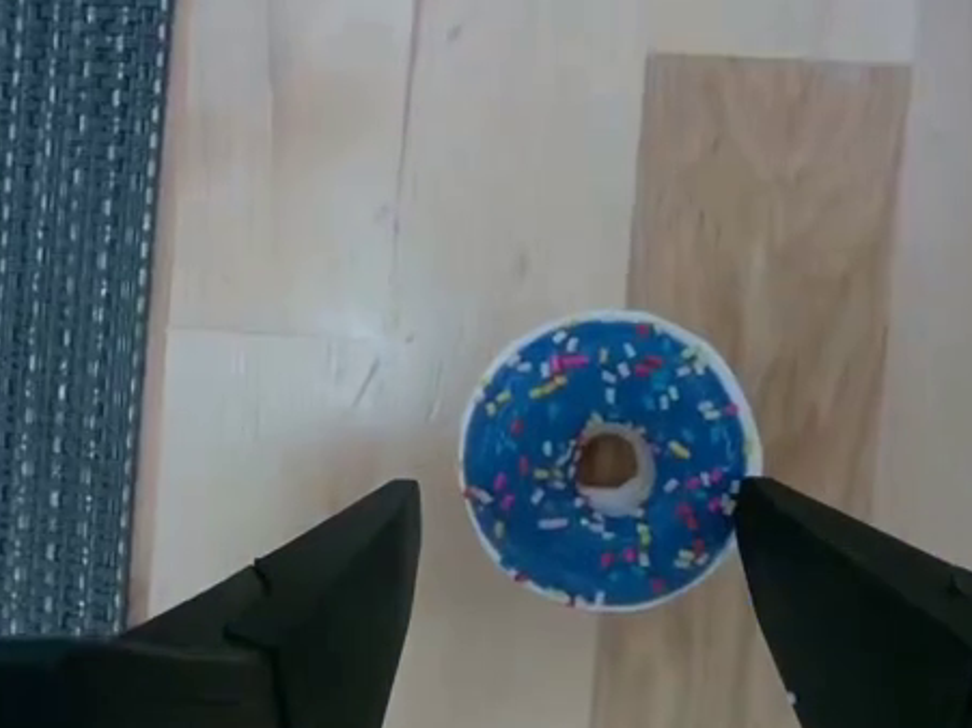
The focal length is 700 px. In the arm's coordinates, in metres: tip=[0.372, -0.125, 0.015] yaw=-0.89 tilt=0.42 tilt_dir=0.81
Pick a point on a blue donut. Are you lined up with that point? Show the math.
Blue donut: at (608, 373)
Spot straight below the gripper: (584, 514)
Error right in the image ≈ 0.004 m
Error up in the image ≈ 0.022 m
Image right, in the arm's axes = (cos(yaw), sin(yaw)) = (cos(-0.89), sin(-0.89)) = (0.629, -0.777)
Image up, in the arm's axes = (-sin(yaw), cos(yaw)) = (0.777, 0.629)
Move = error right * image right + error up * image up = 0.004 * (0.629, -0.777) + 0.022 * (0.777, 0.629) = (0.020, 0.011) m
Target = tip + move = (0.372, -0.125) + (0.020, 0.011) = (0.392, -0.114) m
Distance to move = sqrt(0.020^2 + 0.011^2) = 0.023 m
Lined up (within 0.02 m)? 0.023 >= 0.02, so no
